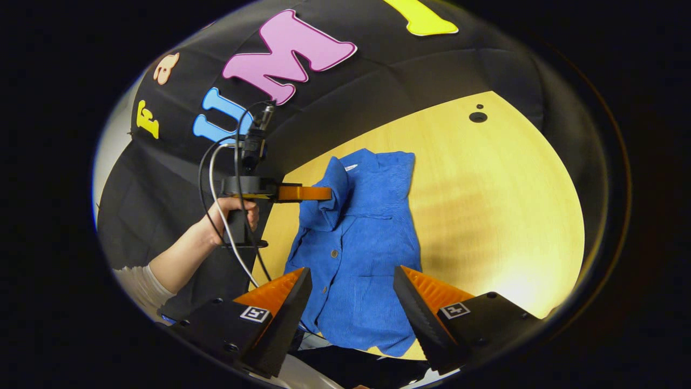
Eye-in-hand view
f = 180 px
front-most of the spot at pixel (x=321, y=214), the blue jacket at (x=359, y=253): The blue jacket at (x=359, y=253).
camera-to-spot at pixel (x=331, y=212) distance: 41.7 cm.
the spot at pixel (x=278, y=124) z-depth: 58.1 cm.
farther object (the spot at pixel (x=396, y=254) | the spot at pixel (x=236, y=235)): The spot at pixel (x=396, y=254).
